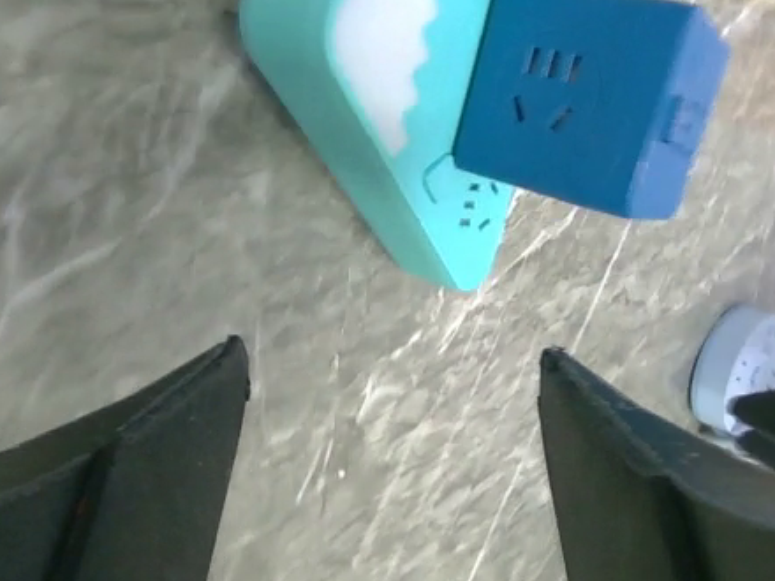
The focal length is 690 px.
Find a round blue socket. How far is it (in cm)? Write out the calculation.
Location: (740, 361)
Endpoints: (706, 424), (769, 313)
Size in the image = sqrt((769 - 706)^2 + (424 - 313)^2) = 128 px
Actual size ≈ 9.7 cm
Distance = focal length * actual size / size in the image = 690 * 9.7 / 128 = 52.3 cm
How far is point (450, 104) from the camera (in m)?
0.21
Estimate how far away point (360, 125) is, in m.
0.19
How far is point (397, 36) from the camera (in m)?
0.18
